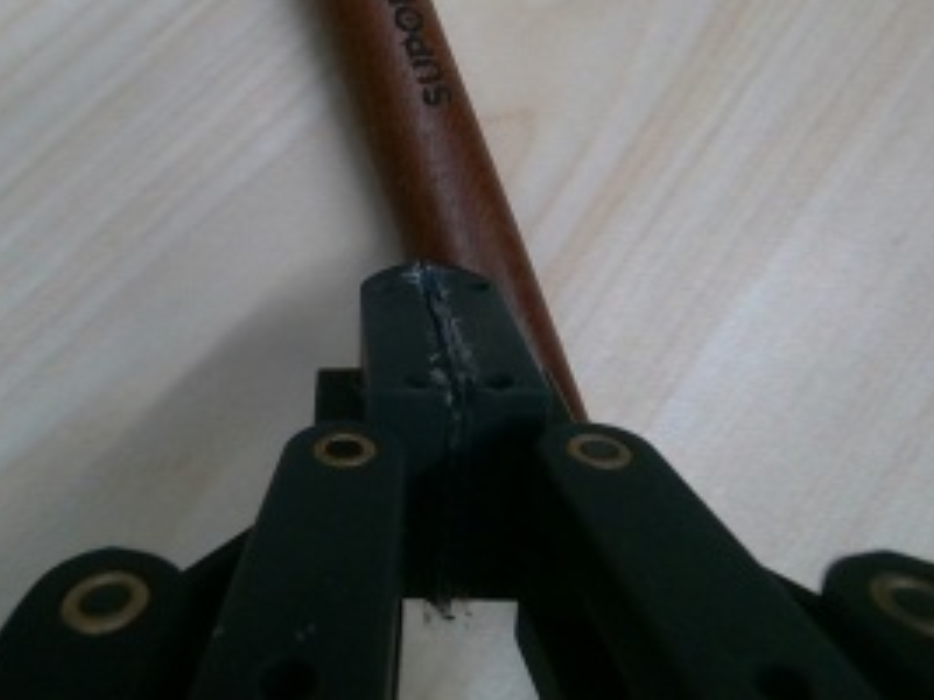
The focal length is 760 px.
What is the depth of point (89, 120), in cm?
12.5
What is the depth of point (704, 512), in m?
0.062
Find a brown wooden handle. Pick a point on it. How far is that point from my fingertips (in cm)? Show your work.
Where the fingertips would meet: pixel (421, 330), depth ≈ 11.4 cm
Brown wooden handle: pixel (435, 169), depth ≈ 9.8 cm
Ahead = object depth - fingertip depth = 9.8 - 11.4 = -1.6 cm
Right of the fingertips ≈ 0.0 cm
Down from the fingertips ≈ -2.2 cm
Straight-line distance = sqrt(ahead^2 + right^2 + down^2) = sqrt((-1.6)^2 + 0.0^2 + (-2.2)^2) = 2.7 cm
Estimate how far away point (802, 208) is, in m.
0.136
